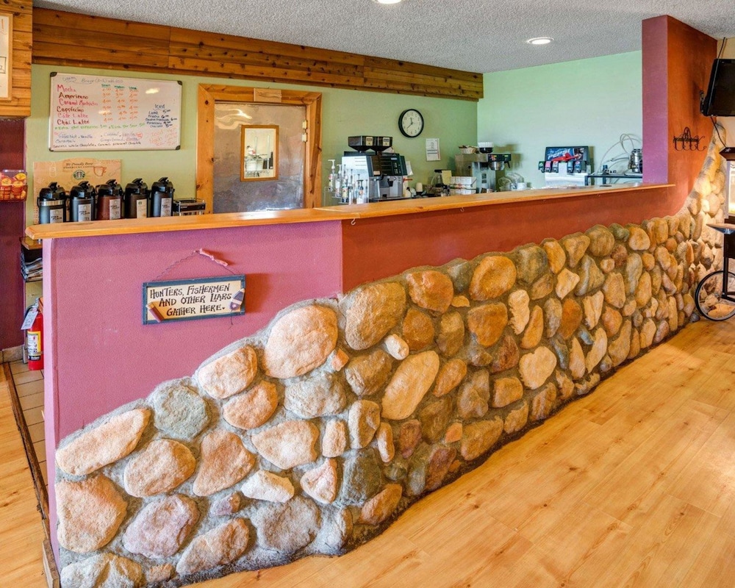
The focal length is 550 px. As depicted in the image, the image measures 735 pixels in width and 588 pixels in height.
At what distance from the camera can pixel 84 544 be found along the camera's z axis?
1.57 m

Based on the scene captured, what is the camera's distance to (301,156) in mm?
4793

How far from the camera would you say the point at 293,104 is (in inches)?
184

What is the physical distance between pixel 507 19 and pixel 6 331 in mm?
4015

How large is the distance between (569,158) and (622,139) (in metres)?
0.47

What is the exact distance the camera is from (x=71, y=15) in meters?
3.50

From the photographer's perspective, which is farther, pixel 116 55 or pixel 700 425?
pixel 116 55

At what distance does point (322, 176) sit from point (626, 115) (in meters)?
2.78

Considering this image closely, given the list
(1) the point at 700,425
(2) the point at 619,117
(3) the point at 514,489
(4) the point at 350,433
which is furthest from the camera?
(2) the point at 619,117

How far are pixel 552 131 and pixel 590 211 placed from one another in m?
2.71

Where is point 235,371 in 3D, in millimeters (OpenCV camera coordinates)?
(-400, 235, 1674)

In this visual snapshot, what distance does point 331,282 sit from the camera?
1.86 metres

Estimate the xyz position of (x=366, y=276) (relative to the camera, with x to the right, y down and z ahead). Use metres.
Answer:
(0.00, -0.06, 1.94)

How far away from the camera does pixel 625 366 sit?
11.4 ft

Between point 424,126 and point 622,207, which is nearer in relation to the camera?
point 622,207

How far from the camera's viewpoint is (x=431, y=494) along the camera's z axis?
219 cm

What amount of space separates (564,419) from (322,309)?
1.64 m

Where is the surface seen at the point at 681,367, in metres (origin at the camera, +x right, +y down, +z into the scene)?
(1.97, 0.46, 3.46)

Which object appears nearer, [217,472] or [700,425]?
[217,472]

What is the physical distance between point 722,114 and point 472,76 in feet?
8.62

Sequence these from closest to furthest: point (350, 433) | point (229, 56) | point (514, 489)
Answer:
point (350, 433) < point (514, 489) < point (229, 56)

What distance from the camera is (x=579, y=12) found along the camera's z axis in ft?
11.7

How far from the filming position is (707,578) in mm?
1729
